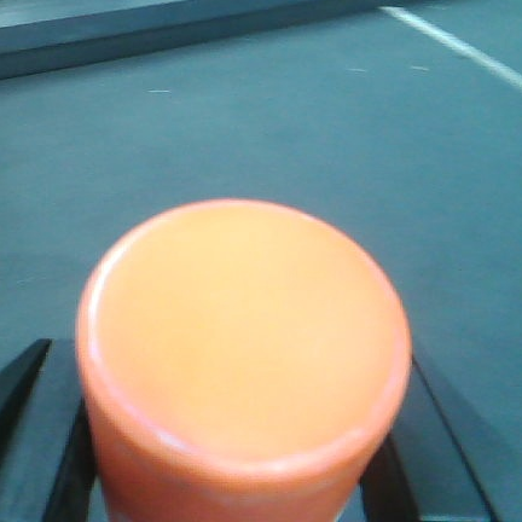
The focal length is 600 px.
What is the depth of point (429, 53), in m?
0.948
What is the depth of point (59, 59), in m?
0.838
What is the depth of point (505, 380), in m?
0.497
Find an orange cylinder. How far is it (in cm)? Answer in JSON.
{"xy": [244, 353], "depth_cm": 8.7}
